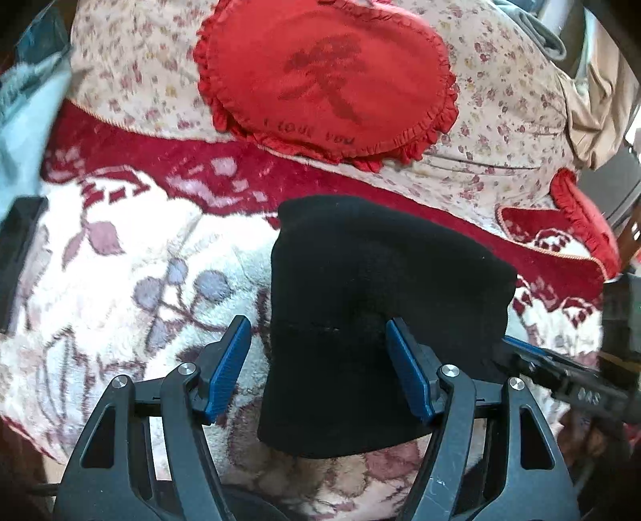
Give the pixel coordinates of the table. I can't see the table here.
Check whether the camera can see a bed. yes
